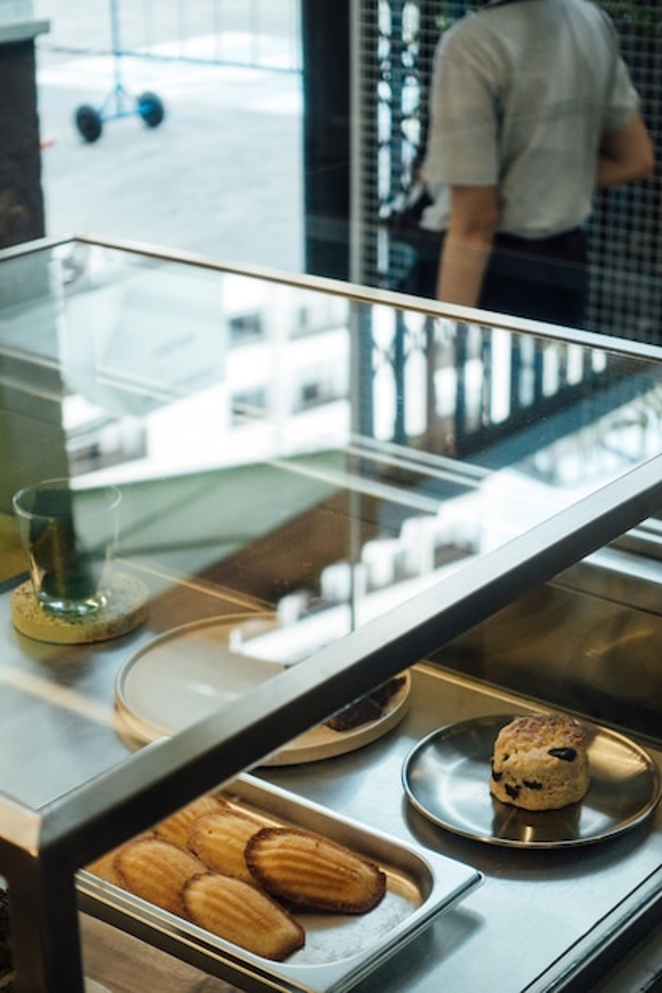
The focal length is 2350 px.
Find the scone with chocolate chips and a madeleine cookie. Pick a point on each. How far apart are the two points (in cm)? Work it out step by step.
Scone with chocolate chips: pixel (540, 762), depth ≈ 160.6 cm
Madeleine cookie: pixel (313, 871), depth ≈ 150.6 cm
Difference across the image ≈ 16.5 cm
Depth difference = 160.6 - 150.6 = 10.0 cm
Total distance = sqrt(difference across the image^2 + depth difference^2) = sqrt(16.5^2 + 10.0^2) = 19.3 cm
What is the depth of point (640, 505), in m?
1.49
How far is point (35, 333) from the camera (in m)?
1.86
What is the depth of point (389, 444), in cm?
165.4
